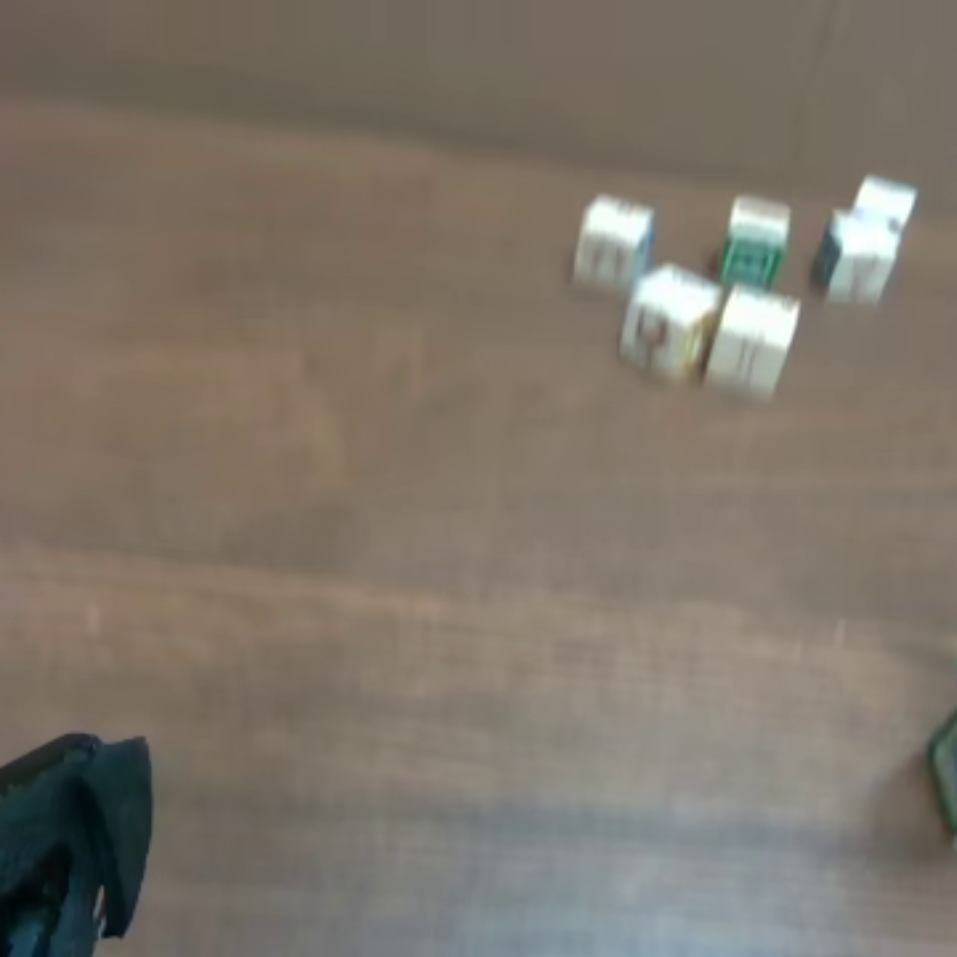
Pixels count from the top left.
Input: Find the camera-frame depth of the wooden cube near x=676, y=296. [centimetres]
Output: About 37 cm from the camera.
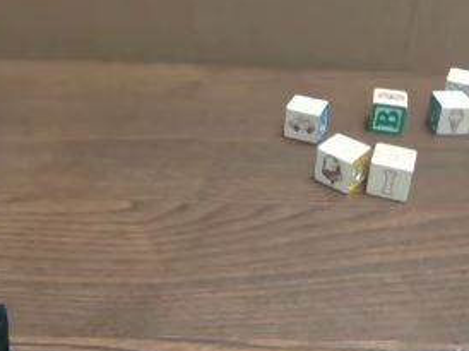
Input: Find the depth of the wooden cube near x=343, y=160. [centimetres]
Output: About 40 cm from the camera.
